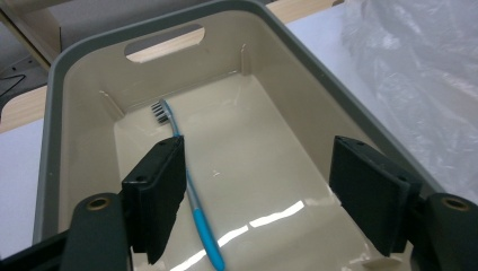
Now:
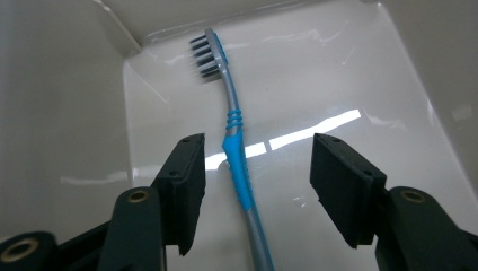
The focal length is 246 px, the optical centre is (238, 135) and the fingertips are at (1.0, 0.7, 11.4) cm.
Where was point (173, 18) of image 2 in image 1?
[141, 96]
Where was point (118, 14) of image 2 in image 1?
[113, 97]
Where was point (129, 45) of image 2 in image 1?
[117, 114]
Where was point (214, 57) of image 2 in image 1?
[164, 111]
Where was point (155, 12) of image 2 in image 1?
[131, 94]
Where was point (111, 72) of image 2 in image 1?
[107, 128]
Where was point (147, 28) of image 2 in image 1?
[128, 103]
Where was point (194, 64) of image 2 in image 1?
[154, 118]
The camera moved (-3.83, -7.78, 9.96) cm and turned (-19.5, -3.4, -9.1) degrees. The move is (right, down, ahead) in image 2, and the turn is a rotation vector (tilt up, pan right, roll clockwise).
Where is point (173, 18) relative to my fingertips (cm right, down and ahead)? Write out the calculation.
Match in image 1: (141, 96)
Lens distortion: small
With the camera's turn undone = (141, 96) rotated by (19.5, 3.4, 9.1) degrees = (161, -13)
Shift in y = -13 - 18 = -31 px
Pixels from centre = -13 - 135 = -148 px
Depth = (focal length · move down - pixels from centre · move ahead) / shift = (246 · (-7.78) - (-148) · 9.96) / (-31) = (-1913.88 - (-1474.08)) / (-31) = -439.8 / (-31) = 14.2 cm
Right of the camera = (x - centre x) · depth / focal length = (173 - 238) · 14.2 / 246 = -3.8 cm
Down from the camera = (y - centre y) · depth / focal length = (18 - 135) · 14.2 / 246 = -6.8 cm
From the fingertips = (right, down, depth) - fingertips = (-3.8, -6.8, 14.2) - (1.0, 0.7, 11.4) = (-4.8, -7.5, 2.8) cm
Between the fingers? no
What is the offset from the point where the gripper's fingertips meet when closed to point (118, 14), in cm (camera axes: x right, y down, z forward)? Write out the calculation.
Match in image 1: (113, 97)
Lens distortion: small
With the camera's turn undone = (113, 97) rotated by (19.5, 3.4, 9.1) degrees = (131, -16)
Shift in y = -16 - 14 = -30 px
Pixels from centre = -16 - 135 = -151 px
Depth = (focal length · move down - pixels from centre · move ahead) / shift = (246 · (-7.78) - (-151) · 9.96) / (-30) = (-1913.88 - (-1503.96)) / (-30) = -409.92 / (-30) = 13.7 cm
Right of the camera ≈ -6.8 cm
Down from the camera ≈ -6.9 cm
From the fingertips = (right, down, depth) - fingertips = (-6.8, -6.9, 13.7) - (1.0, 0.7, 11.4) = (-7.8, -7.6, 2.3) cm
Between the fingers? no
